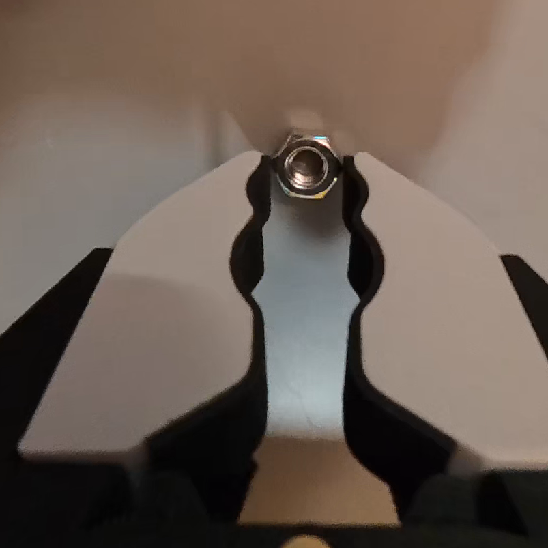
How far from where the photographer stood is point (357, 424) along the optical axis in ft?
0.26

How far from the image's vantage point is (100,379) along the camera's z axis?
0.253 feet

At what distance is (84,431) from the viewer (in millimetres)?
72

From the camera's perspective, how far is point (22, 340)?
0.270 ft

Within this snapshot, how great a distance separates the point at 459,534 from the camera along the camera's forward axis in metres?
0.06

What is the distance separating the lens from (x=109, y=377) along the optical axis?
0.254 feet

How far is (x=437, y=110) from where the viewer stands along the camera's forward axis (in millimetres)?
139

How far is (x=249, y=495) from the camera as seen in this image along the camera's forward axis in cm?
21.0

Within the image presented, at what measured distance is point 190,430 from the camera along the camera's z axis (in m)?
0.07
